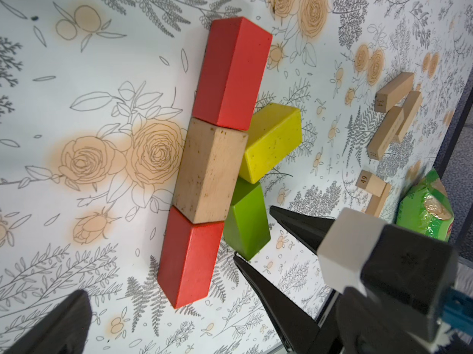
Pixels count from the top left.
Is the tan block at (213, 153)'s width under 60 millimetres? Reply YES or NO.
YES
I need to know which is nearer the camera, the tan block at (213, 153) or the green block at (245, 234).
The tan block
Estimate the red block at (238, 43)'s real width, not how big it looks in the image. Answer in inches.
Approx. 1.5 inches
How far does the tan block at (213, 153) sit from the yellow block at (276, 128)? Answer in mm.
Approx. 57 millimetres
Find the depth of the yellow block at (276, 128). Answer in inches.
Approx. 7.2 inches
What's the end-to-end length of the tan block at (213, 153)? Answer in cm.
Approx. 5.9 centimetres
